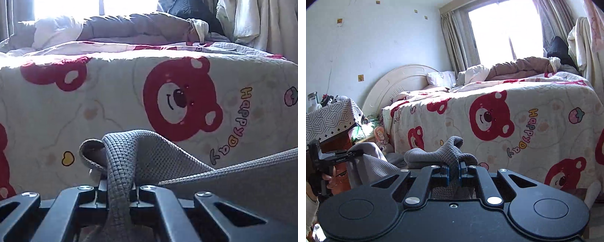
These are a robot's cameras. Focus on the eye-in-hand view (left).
1. Let me check the distance from the bed near (76,96) to pixel (259,7).
131.1 cm
2. For the bed near (76,96) and pixel (146,220), which is farther from the camera?
the bed near (76,96)
3. Tell me the distance from the viewpoint to pixel (118,28).
147.3 cm
4. distance camera pixel (259,7)
137.2 cm
5. Which is nearest the camera out of pixel (211,136) and pixel (34,47)?
pixel (211,136)
6. What is the distance between the camera and pixel (7,153)?
60.3 cm
7. What's the length of the vector from pixel (118,28) to pixel (146,220)?
151.3 cm
8. How far is pixel (274,72) from me, looking through this camera?
76.4 cm
